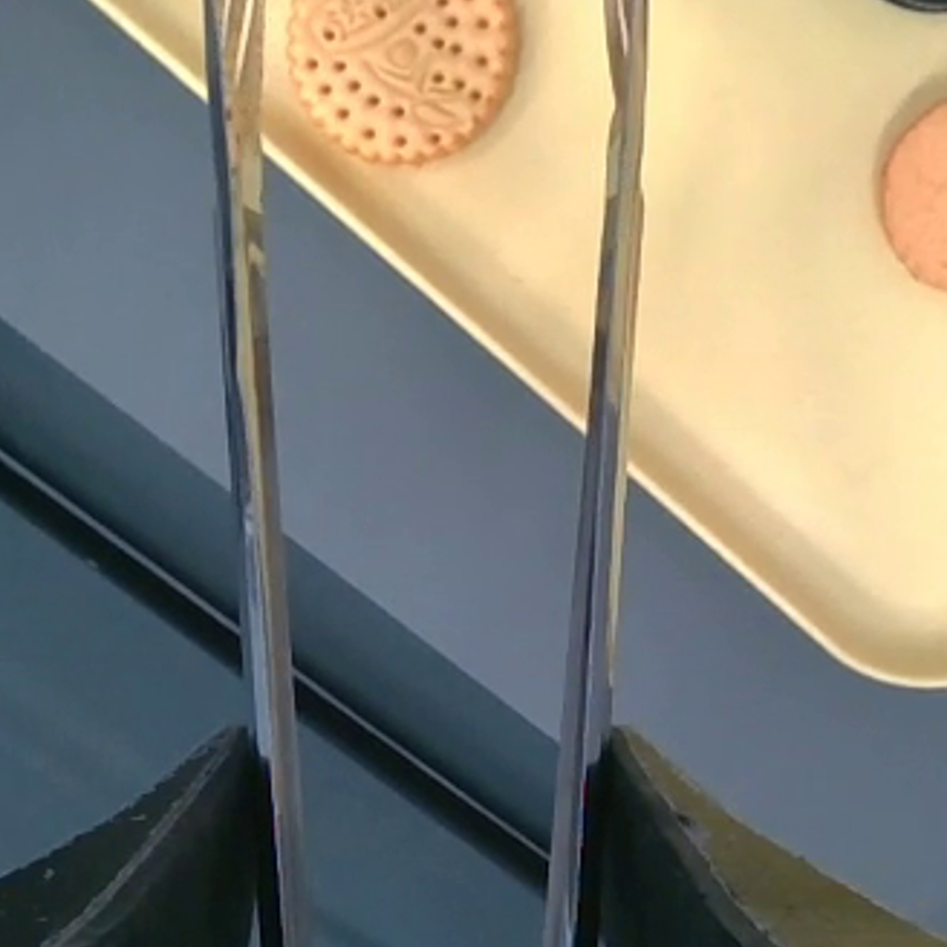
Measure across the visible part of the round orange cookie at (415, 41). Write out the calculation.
True span ≈ 4.8 cm
Opposite edges: (290, 41), (518, 41)
Apparent span = 518 - 290 = 228 px
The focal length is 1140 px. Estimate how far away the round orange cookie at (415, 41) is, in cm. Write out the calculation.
Depth = focal length * true span / apparent span = 1140 * 4.8 / 228 = 24.0 cm
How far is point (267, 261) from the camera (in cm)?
26.6
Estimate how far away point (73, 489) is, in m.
0.30
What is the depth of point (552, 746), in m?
0.31
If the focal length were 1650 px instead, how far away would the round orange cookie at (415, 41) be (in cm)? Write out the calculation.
Depth = focal length * true span / apparent span = 1650 * 4.8 / 228 = 34.7 cm
